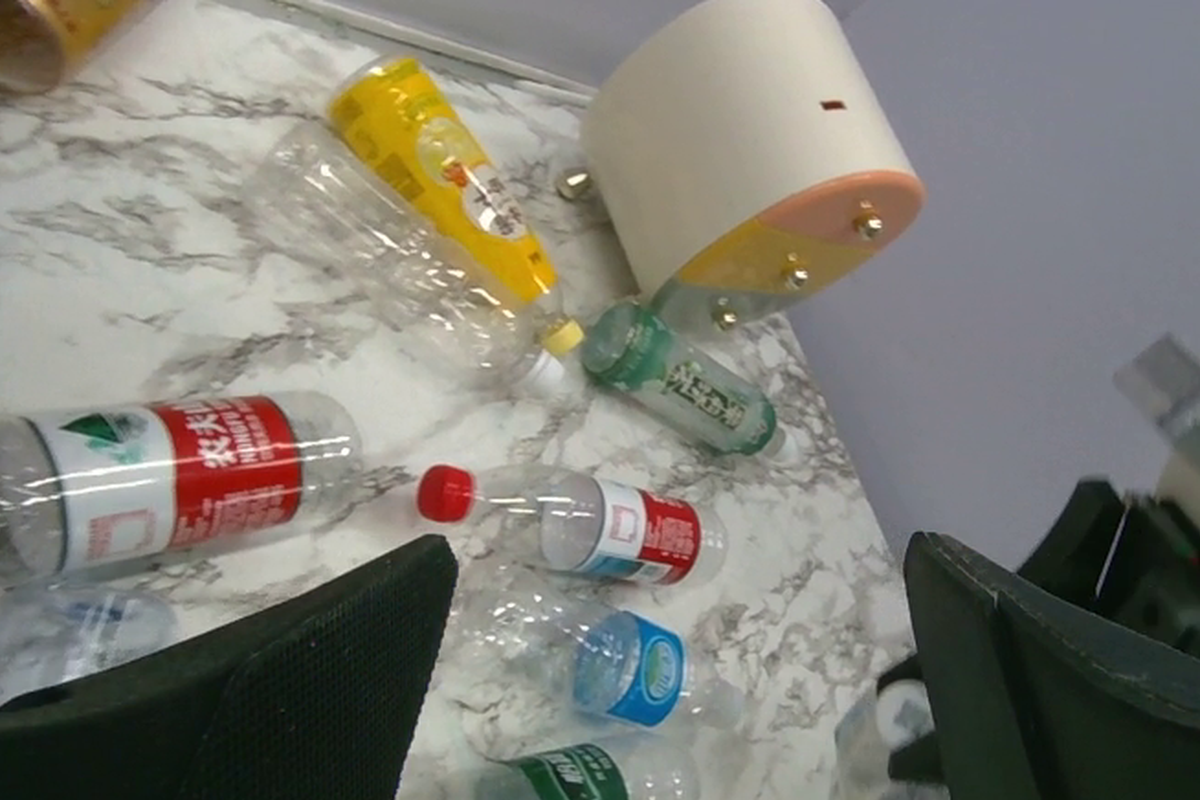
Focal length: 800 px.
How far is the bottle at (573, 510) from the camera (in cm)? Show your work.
Physical span: about 6.3 cm
Endpoints: (559, 569), (583, 473)
Span in pixels = sqrt((583 - 559)^2 + (569 - 473)^2) = 99 px
Distance from the camera = focal length * physical span / span in pixels = 800 * 6.3 / 99 = 50.9 cm
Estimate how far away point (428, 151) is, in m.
0.505
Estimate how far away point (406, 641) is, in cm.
12.8
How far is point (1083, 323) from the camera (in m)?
0.802
